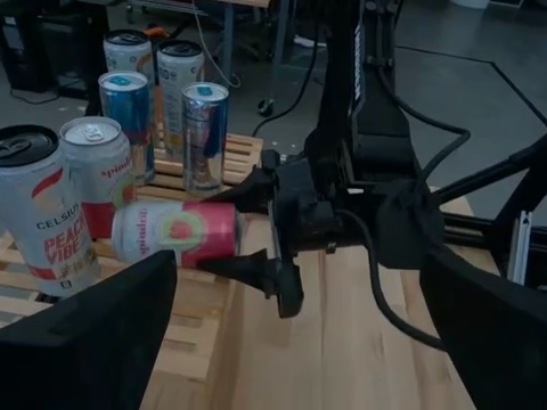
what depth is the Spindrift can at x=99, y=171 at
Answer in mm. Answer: Somewhere near 353 mm.
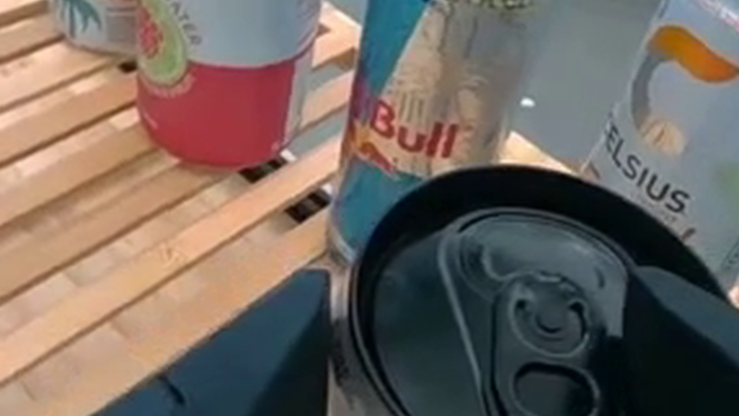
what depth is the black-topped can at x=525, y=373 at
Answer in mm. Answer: Somewhere near 103 mm.
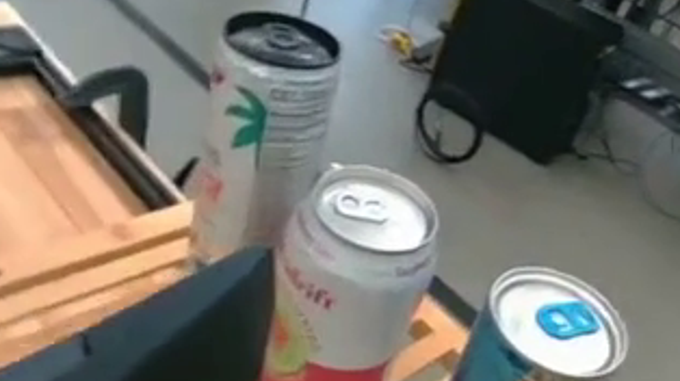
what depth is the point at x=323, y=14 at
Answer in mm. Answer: Somewhere near 3319 mm.
